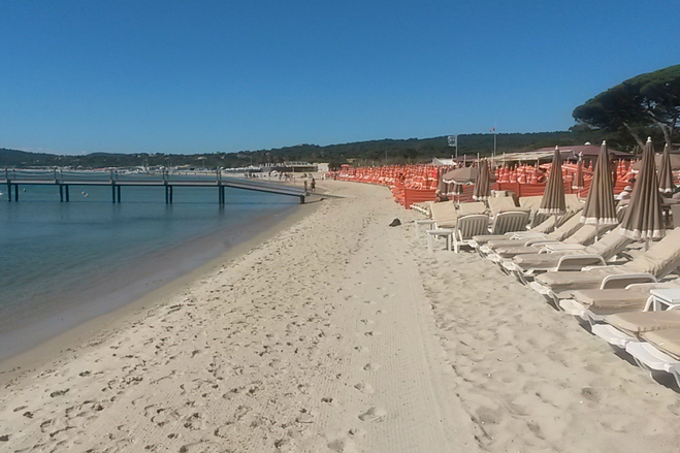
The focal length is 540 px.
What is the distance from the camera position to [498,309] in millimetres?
5094

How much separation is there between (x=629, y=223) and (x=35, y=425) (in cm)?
564

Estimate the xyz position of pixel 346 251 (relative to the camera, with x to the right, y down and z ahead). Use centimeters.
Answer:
(12, 48, 1030)

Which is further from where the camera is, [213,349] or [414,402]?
[213,349]

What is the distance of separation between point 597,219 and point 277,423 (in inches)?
195

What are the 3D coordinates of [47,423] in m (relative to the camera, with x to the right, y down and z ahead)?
(-1.90, 1.28, 3.46)

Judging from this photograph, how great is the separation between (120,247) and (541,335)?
516 inches

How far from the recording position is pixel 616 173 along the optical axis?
639 inches

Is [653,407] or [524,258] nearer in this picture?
[653,407]

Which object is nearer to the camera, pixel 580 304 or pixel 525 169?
pixel 580 304

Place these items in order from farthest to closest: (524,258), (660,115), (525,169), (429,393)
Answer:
(660,115), (525,169), (524,258), (429,393)

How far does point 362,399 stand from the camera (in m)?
3.49

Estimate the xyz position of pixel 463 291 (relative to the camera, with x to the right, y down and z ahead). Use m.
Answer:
(1.39, 0.73, 6.04)

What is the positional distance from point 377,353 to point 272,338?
1.10 meters

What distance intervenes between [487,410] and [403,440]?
1.88 ft

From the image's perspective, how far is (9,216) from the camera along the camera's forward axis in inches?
1068

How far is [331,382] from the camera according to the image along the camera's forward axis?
12.5 feet

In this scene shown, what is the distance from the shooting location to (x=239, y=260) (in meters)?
10.9

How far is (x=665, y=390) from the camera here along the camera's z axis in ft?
10.1

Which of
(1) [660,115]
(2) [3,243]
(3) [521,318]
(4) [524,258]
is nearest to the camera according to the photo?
(3) [521,318]

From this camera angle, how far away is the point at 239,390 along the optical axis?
3.75 meters

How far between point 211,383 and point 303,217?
18.7 m

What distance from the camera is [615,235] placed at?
6394 millimetres
